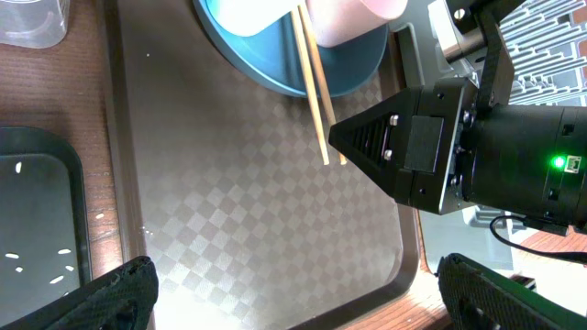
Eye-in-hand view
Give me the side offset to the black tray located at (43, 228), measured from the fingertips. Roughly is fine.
Left by 16 cm
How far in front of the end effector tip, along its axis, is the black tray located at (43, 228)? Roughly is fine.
8 cm
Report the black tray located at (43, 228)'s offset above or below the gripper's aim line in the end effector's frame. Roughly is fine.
Down by 5 cm
